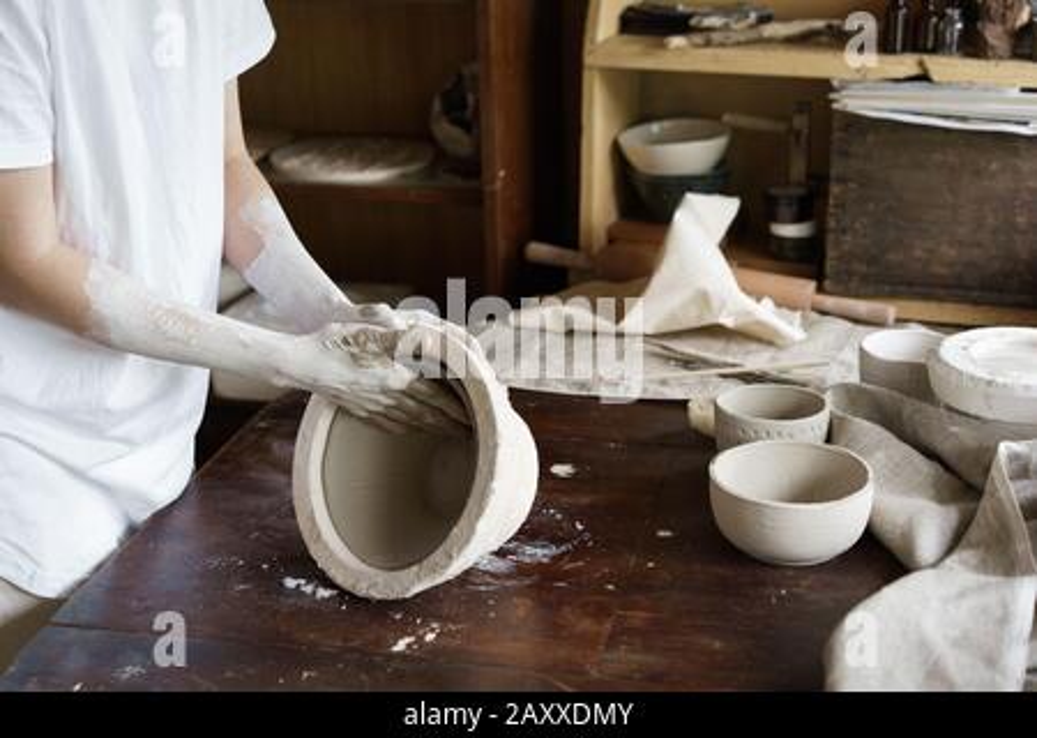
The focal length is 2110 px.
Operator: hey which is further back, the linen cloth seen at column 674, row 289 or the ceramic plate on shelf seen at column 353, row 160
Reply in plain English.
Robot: Given the linen cloth seen at column 674, row 289 and the ceramic plate on shelf seen at column 353, row 160, the farther one from the lens is the ceramic plate on shelf.
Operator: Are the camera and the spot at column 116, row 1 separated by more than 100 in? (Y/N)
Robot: N
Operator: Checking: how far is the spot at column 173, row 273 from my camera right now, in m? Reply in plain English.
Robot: Along the camera's viewing axis, the spot at column 173, row 273 is 2.221 m out.
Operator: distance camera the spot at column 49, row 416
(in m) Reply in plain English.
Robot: In camera coordinates, the spot at column 49, row 416 has a depth of 2.173 m.
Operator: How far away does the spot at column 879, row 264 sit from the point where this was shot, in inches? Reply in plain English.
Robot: Looking through the camera, the spot at column 879, row 264 is about 107.2 in away.
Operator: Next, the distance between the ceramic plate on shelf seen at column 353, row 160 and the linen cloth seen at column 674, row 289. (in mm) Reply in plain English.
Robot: The Euclidean distance from the ceramic plate on shelf seen at column 353, row 160 to the linen cloth seen at column 674, row 289 measures 703 mm.
